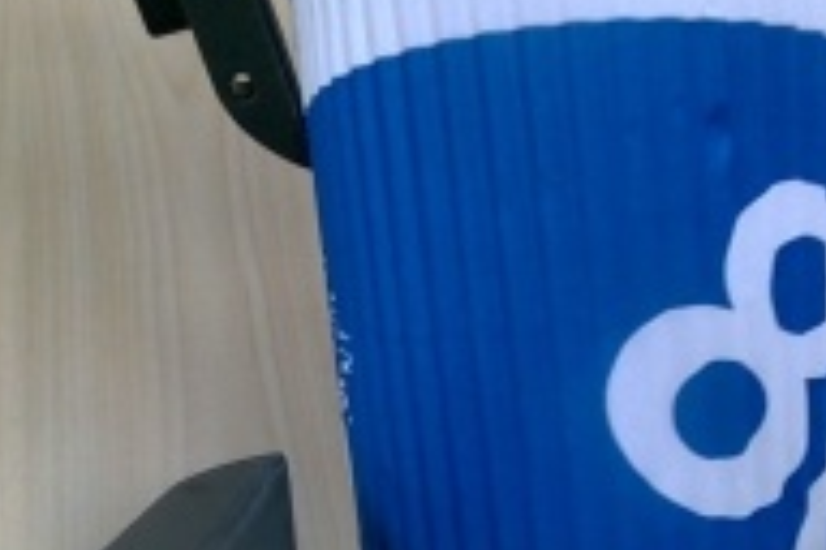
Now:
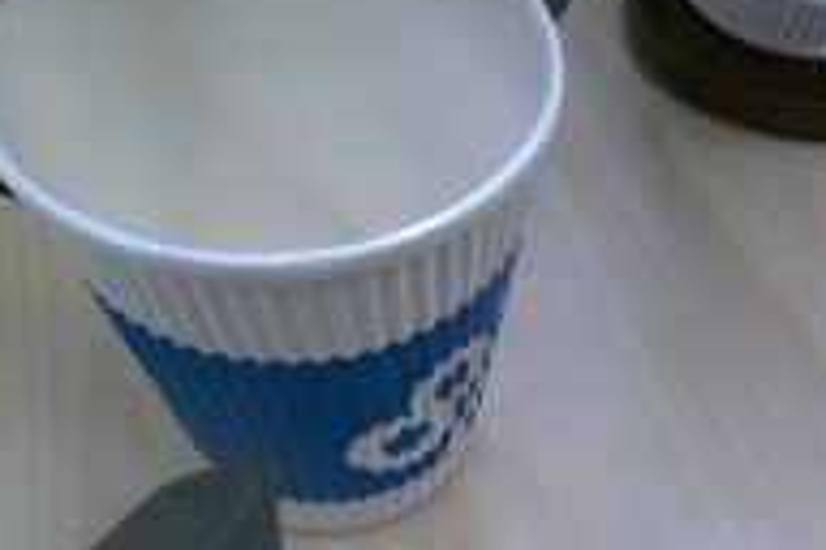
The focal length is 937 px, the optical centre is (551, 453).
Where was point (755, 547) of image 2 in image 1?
out of view
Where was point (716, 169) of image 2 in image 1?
out of view
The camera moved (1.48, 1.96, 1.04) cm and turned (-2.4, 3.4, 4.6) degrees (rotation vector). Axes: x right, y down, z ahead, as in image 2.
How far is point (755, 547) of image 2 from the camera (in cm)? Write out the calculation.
In image 1: out of view, so can't triangulate
Depth by eye ≈ 18.9 cm
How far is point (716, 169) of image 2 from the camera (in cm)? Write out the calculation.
In image 1: out of view, so can't triangulate
Depth by eye ≈ 23.4 cm
